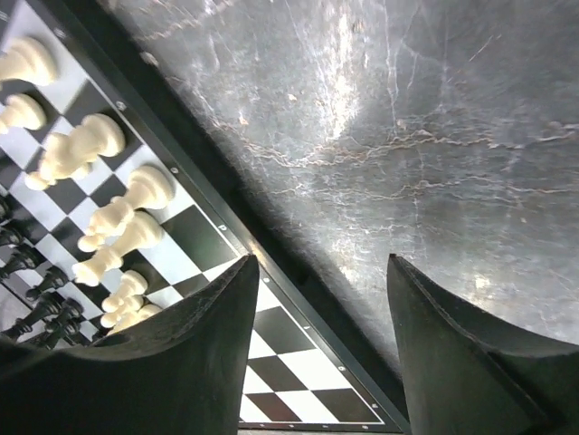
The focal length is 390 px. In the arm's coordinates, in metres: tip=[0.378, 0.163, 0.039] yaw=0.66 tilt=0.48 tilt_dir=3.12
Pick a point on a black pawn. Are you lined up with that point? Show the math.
Black pawn: at (55, 278)
Spot straight below the gripper: (343, 228)
Offset right in the image ≈ -0.196 m
Offset up in the image ≈ -0.078 m
Image right, in the arm's axes = (cos(yaw), sin(yaw)) = (cos(0.66), sin(0.66)) = (0.790, 0.613)
Image up, in the arm's axes = (-sin(yaw), cos(yaw)) = (-0.613, 0.790)
Move = offset right × image right + offset up × image up = -0.196 × (0.790, 0.613) + (-0.078) × (-0.613, 0.790) = (-0.107, -0.182) m
New position = tip + move = (0.378, 0.163) + (-0.107, -0.182) = (0.271, -0.019) m
Distance to move = √((-0.107)² + (-0.182)²) = 0.211 m
Lined up (within 0.02 m)? 0.211 ≥ 0.02, so no
